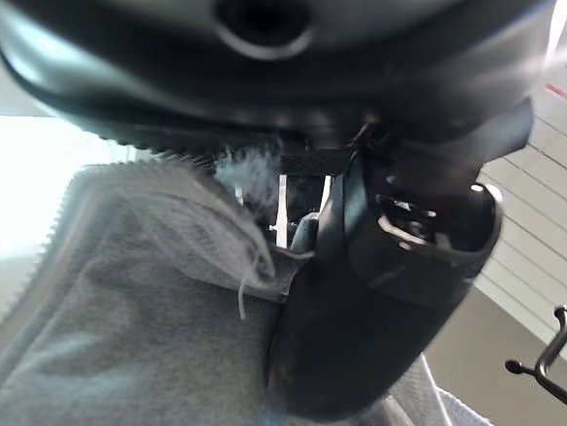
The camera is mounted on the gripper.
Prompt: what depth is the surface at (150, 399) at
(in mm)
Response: 84

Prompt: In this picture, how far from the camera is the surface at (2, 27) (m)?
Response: 0.046

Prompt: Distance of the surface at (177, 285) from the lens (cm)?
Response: 9.0

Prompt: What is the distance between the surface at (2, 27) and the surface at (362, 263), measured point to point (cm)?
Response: 7.0

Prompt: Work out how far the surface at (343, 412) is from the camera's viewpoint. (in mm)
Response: 78

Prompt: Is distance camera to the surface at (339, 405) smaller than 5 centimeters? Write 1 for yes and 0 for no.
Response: 0

